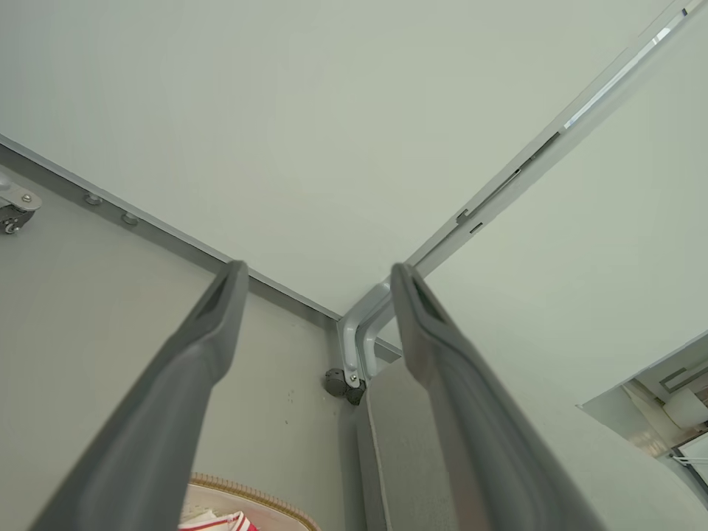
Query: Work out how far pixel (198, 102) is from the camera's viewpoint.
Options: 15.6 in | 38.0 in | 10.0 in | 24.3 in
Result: 24.3 in
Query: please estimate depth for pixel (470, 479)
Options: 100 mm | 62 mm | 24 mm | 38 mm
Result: 62 mm
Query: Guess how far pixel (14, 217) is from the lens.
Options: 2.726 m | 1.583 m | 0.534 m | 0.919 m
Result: 0.534 m
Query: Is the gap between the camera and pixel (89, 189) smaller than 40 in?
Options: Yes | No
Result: Yes
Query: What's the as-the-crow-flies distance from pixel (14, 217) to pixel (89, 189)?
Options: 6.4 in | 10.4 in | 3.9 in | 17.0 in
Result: 6.4 in
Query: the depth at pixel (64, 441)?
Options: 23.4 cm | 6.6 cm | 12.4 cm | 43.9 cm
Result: 43.9 cm
